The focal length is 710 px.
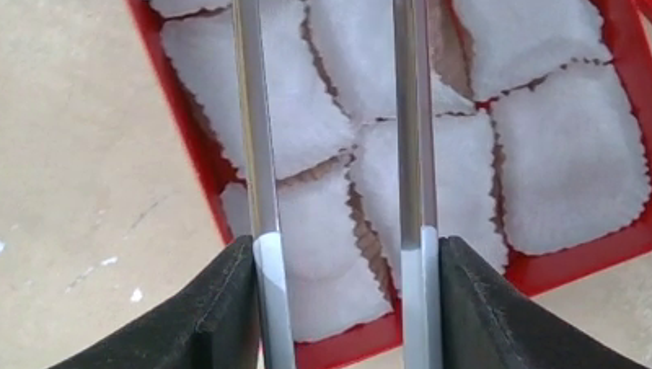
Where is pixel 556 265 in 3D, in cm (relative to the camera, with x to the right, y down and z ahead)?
(10.8, 3.8, 32.8)

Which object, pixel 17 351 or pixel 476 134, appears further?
pixel 17 351

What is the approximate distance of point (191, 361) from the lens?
3.36 inches

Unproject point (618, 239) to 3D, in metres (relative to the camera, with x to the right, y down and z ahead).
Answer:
(0.140, 0.026, 0.333)

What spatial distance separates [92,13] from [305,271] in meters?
0.161

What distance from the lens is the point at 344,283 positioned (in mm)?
345

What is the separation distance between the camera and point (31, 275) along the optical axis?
35.7 centimetres

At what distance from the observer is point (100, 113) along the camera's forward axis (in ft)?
1.142

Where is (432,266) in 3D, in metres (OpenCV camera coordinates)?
(0.019, 0.015, 0.128)

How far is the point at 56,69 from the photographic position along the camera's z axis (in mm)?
345

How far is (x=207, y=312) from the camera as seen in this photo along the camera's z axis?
10.1cm

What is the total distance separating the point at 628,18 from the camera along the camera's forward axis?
30.3 centimetres

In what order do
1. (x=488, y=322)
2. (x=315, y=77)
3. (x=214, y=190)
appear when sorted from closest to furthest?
(x=488, y=322) < (x=214, y=190) < (x=315, y=77)

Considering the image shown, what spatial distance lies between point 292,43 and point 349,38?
0.088 feet

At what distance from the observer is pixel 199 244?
1.172 feet

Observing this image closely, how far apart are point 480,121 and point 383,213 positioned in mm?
63

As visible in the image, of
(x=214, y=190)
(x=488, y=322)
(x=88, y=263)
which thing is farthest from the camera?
(x=88, y=263)

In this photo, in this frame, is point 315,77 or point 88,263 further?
point 88,263

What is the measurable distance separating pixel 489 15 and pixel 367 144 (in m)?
0.083

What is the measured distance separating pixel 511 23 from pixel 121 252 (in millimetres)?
219

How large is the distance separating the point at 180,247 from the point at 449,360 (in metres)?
0.257

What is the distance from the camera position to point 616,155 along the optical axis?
0.345 meters

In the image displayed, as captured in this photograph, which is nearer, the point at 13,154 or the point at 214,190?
the point at 214,190
